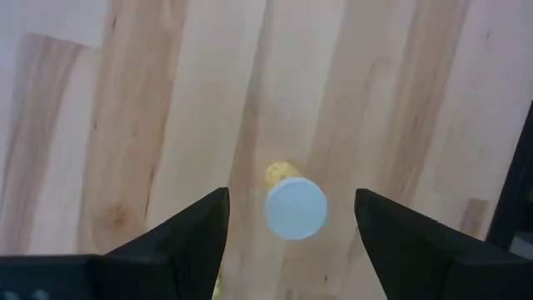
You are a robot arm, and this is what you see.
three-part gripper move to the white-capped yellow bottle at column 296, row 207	right: 2mm, down: 5mm, forward: 3mm
